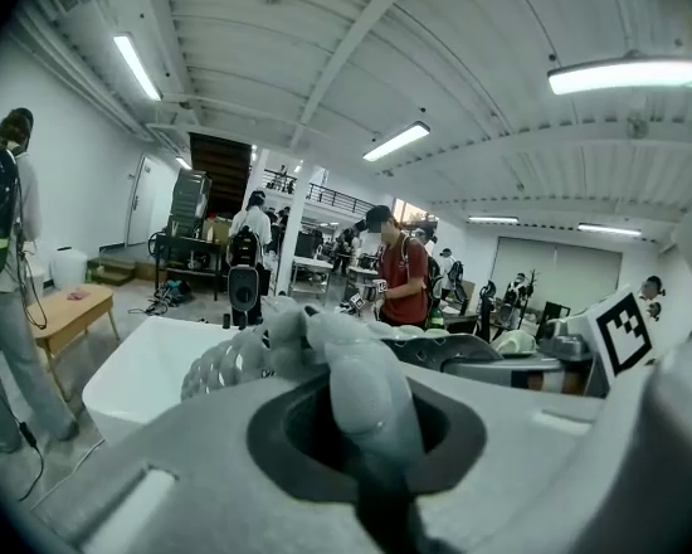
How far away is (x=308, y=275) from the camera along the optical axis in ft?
12.842

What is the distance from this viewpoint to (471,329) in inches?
76.53

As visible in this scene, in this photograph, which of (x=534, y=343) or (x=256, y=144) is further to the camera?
(x=256, y=144)

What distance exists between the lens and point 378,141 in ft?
8.150

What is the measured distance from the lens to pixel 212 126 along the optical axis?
230.0cm

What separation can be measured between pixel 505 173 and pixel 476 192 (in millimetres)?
1015

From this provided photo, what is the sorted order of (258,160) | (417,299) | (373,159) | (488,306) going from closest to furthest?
1. (417,299)
2. (488,306)
3. (373,159)
4. (258,160)

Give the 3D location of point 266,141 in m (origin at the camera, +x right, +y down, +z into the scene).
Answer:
(-1.381, -2.254, 2.699)

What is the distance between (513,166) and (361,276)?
333.2 cm

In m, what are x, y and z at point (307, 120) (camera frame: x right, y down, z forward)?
(-0.541, -2.045, 2.063)

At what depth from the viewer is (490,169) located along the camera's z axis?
2.243 metres

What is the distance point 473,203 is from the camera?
3725mm

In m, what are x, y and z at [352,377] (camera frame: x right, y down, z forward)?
(0.002, 0.041, 0.072)

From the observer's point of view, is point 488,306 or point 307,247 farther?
point 307,247

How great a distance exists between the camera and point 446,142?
2.051 m

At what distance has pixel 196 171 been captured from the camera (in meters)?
2.595

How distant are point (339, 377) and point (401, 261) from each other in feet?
4.045

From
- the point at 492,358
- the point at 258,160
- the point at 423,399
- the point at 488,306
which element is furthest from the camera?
the point at 258,160

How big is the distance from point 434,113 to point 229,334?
277.3 cm

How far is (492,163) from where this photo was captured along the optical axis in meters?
2.060

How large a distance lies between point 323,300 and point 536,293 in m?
5.758

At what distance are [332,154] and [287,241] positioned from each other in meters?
1.837
